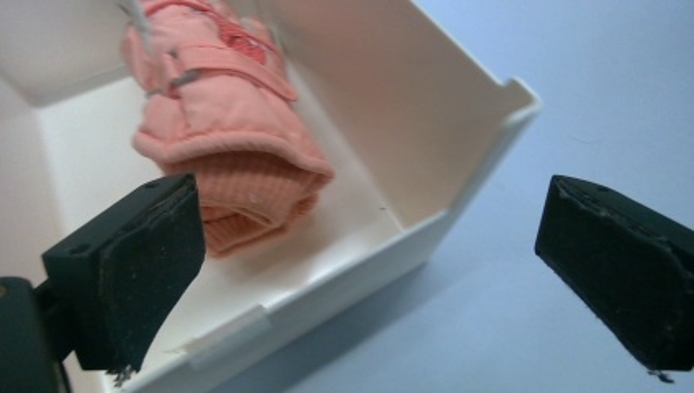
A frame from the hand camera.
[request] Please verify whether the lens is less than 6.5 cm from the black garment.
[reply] I can't find the black garment in this picture.
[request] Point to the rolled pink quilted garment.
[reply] (x=225, y=154)
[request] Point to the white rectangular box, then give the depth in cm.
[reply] (x=457, y=154), 17.4 cm
